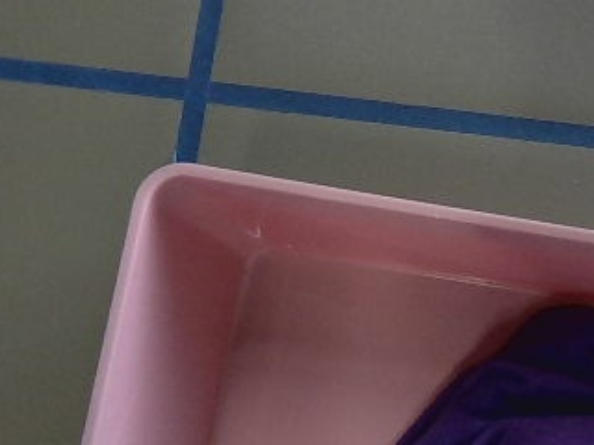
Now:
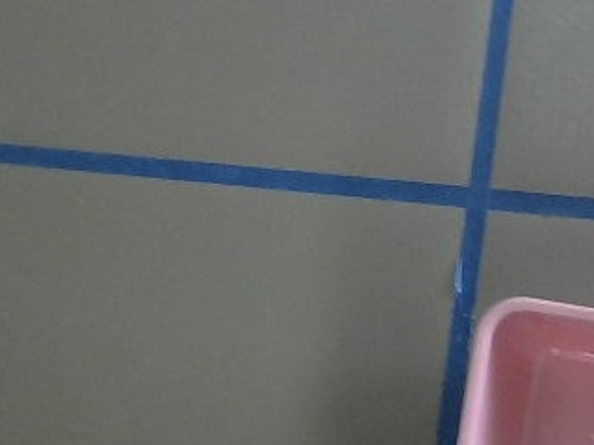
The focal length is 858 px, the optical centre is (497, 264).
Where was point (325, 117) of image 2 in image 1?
[36, 3]
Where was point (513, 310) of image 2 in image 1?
[176, 175]
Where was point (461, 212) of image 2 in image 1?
[178, 105]
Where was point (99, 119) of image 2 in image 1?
out of view
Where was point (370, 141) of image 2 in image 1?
[84, 29]
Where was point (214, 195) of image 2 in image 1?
out of view
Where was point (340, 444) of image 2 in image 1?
[41, 341]
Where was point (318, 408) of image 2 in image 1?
[18, 305]
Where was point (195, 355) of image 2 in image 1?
out of view
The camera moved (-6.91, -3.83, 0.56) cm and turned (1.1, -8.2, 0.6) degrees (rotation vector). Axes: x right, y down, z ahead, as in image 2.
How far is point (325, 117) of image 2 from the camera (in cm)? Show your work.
Same point in image 1: (36, 3)
Lens distortion: small
Corrected for the turn = (36, 3) rotated by (-1.1, 8.2, -0.6) degrees = (183, 40)
Shift in x = 183 - 325 = -142 px
Pixels from centre = 183 - 497 = -314 px
Depth = (focal length · move right - pixels from centre · move ahead) / shift = (858 · (-6.91) - (-314) · 0.56) / (-142) = (-5928.78 - (-175.84)) / (-142) = -5752.94 / (-142) = 40.5 cm
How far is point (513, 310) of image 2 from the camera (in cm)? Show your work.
Same point in image 1: (176, 175)
Lens distortion: small
Corrected for the turn = (176, 175) rotated by (-1.1, 8.2, -0.6) degrees = (309, 198)
Shift in x = 309 - 513 = -204 px
Pixels from centre = 309 - 497 = -188 px
Depth = (focal length · move right - pixels from centre · move ahead) / shift = (858 · (-6.91) - (-188) · 0.56) / (-204) = (-5928.78 - (-105.28)) / (-204) = -5823.5 / (-204) = 28.5 cm
